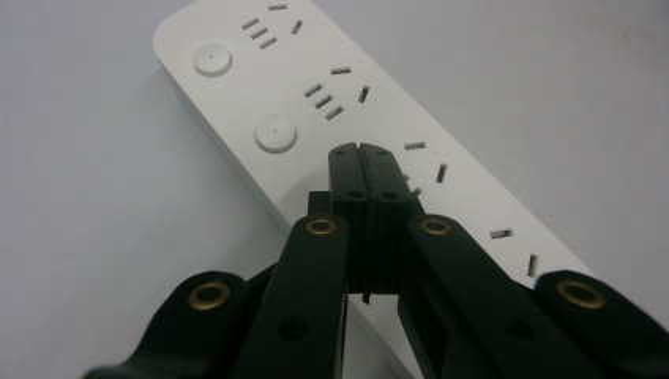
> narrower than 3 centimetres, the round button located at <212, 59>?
Yes.
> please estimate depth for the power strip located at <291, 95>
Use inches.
Approximately 5 inches.
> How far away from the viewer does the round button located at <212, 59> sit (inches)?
Roughly 5 inches.
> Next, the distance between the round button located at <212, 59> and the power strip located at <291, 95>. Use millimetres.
Approximately 34 millimetres.
